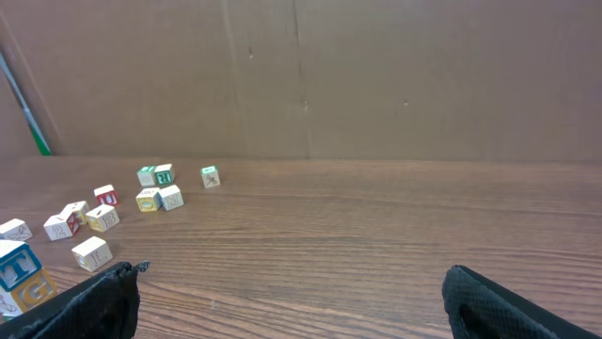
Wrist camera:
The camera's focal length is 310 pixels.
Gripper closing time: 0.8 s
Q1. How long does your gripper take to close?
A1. It takes 0.8 s to close.

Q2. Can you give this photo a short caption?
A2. Small boxes on a wooden surface

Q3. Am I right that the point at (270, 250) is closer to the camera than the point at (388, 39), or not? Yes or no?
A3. yes

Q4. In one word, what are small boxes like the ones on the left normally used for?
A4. Packaging

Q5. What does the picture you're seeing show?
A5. Several small white, green, red and yellowish boxes sit on the left of a brown wood-grain surface in front of a plain brown wall, with black gripper fingers at the bottom corners.

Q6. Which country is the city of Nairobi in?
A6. Kenya

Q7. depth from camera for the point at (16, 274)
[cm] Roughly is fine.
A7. 32

